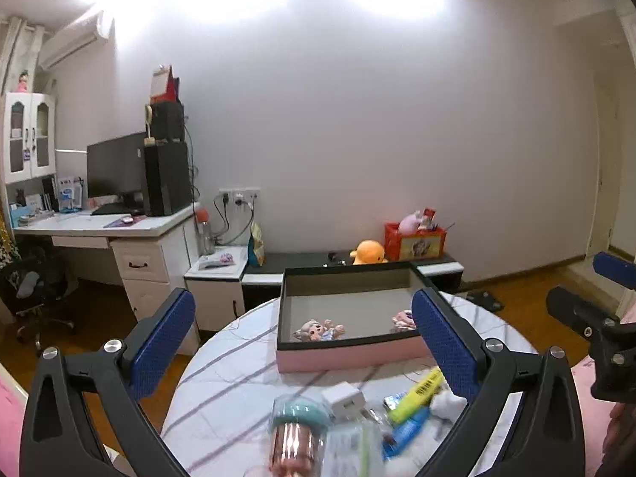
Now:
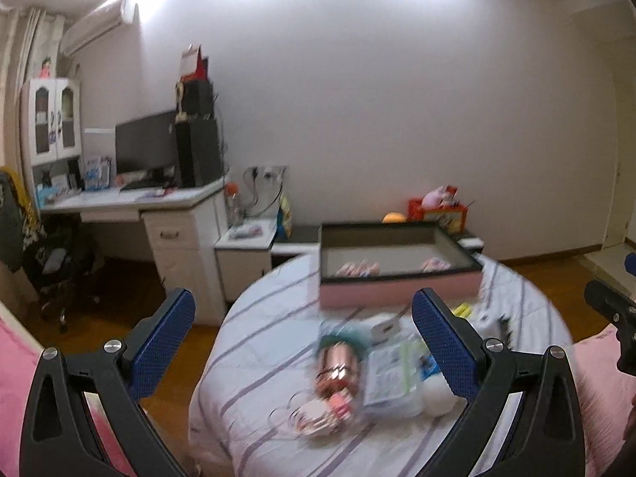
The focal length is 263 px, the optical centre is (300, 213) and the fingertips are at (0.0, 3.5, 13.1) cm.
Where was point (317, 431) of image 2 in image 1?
out of view
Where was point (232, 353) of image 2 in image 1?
[185, 421]
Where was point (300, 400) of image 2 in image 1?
out of view
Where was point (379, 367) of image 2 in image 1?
[336, 452]
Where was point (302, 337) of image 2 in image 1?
[259, 406]
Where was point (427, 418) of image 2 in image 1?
out of view
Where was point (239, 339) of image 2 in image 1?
[193, 407]
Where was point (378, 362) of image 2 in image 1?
[335, 447]
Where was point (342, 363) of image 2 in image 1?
[296, 447]
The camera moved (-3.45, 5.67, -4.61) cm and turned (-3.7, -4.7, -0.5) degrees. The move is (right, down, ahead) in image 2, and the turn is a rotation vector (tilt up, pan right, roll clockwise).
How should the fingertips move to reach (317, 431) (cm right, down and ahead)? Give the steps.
In image 1: out of view, so can't triangulate
Depth ≈ 17.3 cm
Right of the camera ≈ 1.5 cm
Down from the camera ≈ 19.4 cm
Offset = (right, down, depth) - fingertips = (1.5, 19.4, 17.3) - (0.0, 3.5, 13.1) = (1.5, 15.9, 4.2) cm
Would closing now pinch that exact spot? no
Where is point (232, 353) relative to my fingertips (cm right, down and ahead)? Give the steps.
In image 1: (185, 421)
Lens distortion: too large to triangulate
Depth ≈ 29.1 cm
Right of the camera ≈ -8.6 cm
Down from the camera ≈ 17.7 cm
Offset = (right, down, depth) - fingertips = (-8.6, 17.7, 29.1) - (0.0, 3.5, 13.1) = (-8.6, 14.2, 16.0) cm
Would closing now pinch that exact spot? no
